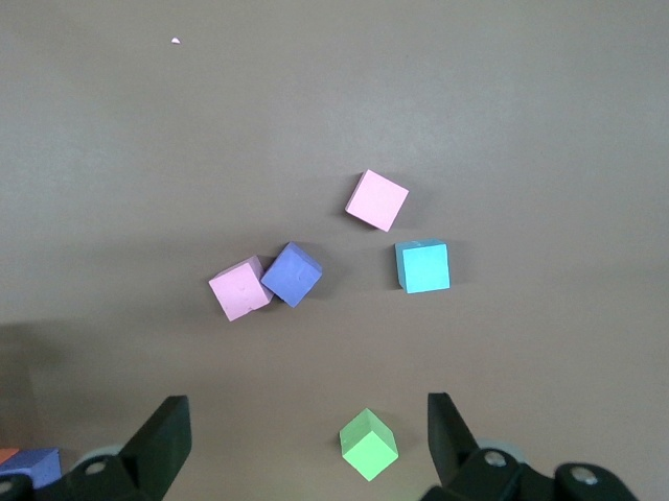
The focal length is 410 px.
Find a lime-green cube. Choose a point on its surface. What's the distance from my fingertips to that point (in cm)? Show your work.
Where the fingertips would meet: at (310, 399), depth ≈ 16.4 cm
Lime-green cube: at (368, 446), depth ≈ 58.2 cm
Forward = object depth - fingertip depth = 58.2 - 16.4 = 41.8 cm
Right of the fingertips ≈ 5.6 cm
Down from the fingertips ≈ 22.1 cm
Straight-line distance = √(forward² + right² + down²) = √(41.8² + 5.6² + 22.1²) = 47.6 cm
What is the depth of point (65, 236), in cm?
57.4
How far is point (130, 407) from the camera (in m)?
0.623
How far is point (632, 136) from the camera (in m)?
0.569
